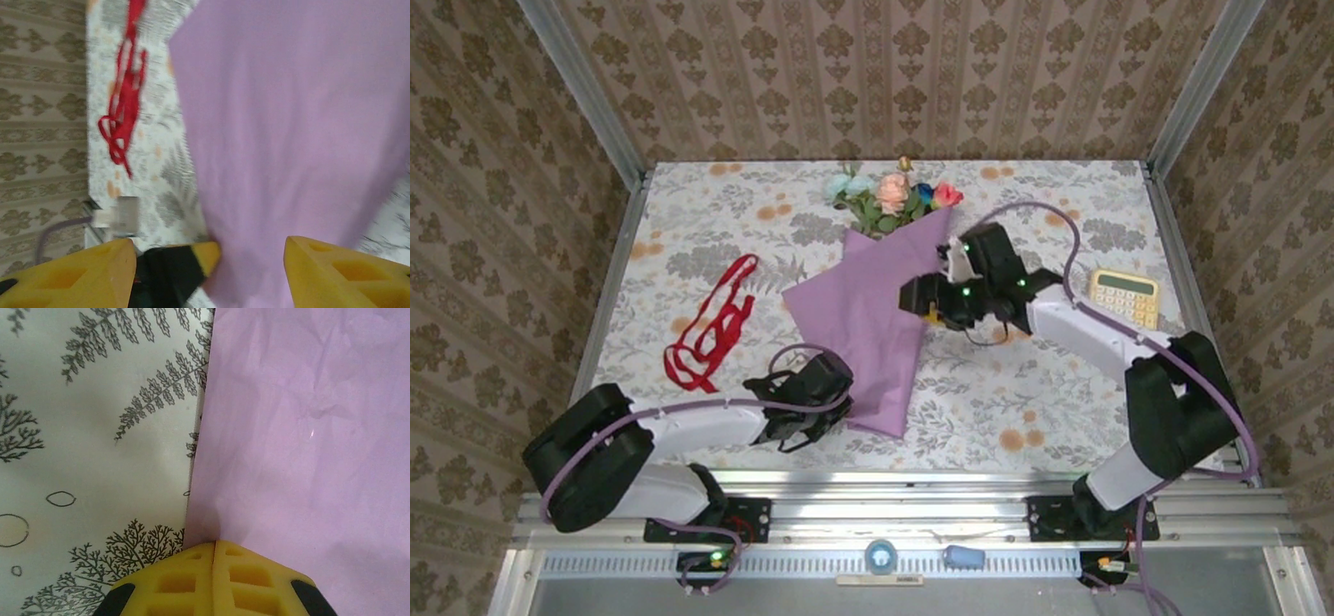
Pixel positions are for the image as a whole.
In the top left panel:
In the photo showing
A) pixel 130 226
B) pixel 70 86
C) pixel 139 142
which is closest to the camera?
pixel 130 226

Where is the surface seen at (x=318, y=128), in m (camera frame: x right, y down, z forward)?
(0.085, -0.020, 0.190)

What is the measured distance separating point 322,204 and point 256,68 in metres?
0.130

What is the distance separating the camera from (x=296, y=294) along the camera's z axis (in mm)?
84

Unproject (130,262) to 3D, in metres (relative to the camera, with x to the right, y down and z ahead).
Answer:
(-0.027, 0.039, 0.089)

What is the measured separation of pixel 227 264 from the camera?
0.275 meters

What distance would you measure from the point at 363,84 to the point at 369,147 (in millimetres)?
42

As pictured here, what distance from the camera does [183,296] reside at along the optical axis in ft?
0.786

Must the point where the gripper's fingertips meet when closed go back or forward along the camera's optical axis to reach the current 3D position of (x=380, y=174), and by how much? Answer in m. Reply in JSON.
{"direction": "forward", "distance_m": 0.069}

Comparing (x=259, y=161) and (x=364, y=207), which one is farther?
(x=259, y=161)

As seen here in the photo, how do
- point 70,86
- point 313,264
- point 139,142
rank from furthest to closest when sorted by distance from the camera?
point 70,86
point 139,142
point 313,264

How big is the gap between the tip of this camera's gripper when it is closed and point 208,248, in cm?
19.0

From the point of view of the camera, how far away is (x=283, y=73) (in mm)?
209

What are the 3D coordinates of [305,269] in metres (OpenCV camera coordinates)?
(0.030, 0.035, 0.076)

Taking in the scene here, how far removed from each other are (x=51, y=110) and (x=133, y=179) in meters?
0.333

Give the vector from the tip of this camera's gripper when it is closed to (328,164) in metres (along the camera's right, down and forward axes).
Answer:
(0.090, -0.028, 0.094)

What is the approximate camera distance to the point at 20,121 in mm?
565

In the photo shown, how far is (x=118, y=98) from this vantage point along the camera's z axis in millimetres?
426

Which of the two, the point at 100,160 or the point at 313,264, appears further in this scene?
the point at 100,160

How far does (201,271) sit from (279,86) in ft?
0.638

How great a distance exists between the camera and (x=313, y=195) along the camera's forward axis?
197 mm

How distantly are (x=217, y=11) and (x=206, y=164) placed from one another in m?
0.165

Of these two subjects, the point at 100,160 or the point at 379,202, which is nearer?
the point at 379,202

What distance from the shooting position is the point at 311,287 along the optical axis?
71 mm

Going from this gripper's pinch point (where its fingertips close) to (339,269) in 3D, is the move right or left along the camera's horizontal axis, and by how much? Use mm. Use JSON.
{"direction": "right", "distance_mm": 37}

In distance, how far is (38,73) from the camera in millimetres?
569
